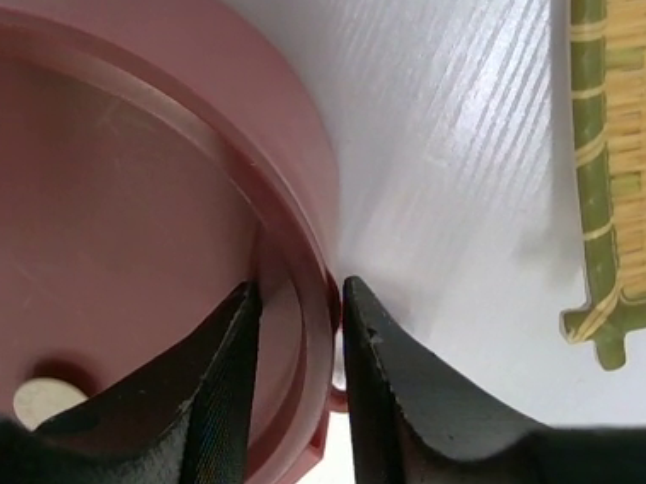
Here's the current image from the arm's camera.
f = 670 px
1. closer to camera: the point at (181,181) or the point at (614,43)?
point at (181,181)
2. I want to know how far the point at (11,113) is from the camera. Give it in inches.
5.1
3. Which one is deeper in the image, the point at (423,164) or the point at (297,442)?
point at (423,164)
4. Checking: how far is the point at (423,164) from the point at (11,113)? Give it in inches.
4.5
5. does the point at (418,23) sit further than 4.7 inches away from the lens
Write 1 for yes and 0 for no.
1
